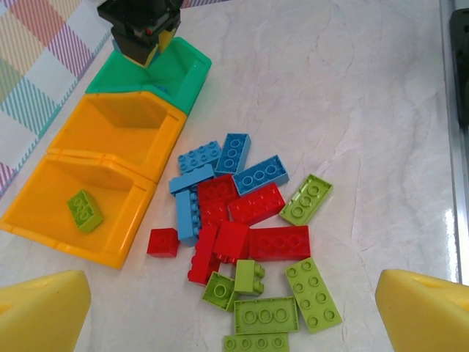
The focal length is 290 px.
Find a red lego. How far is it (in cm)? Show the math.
Location: (275, 243)
Endpoints: (250, 246), (309, 242)
Span in the image = √((309 - 250)² + (246 - 242)²) = 59 px
Actual span ≈ 6.3 cm
Depth = focal length × actual span / span in the image = 290 × 6.3 / 59 = 31.0 cm
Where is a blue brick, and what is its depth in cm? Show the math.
Location: (269, 171)
Endpoints: (237, 189), (284, 167)
Span in the image = √((284 - 237)² + (189 - 167)²) = 52 px
Actual span ≈ 6.4 cm
Depth = focal length × actual span / span in the image = 290 × 6.4 / 52 = 35.7 cm
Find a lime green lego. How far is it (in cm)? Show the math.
Location: (318, 309)
Endpoints: (296, 302), (327, 289)
Span in the image = √((327 - 296)² + (302 - 289)²) = 34 px
Actual span ≈ 3.1 cm
Depth = focal length × actual span / span in the image = 290 × 3.1 / 34 = 26.4 cm
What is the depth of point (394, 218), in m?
0.303
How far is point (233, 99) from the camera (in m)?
0.472
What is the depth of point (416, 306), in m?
0.075
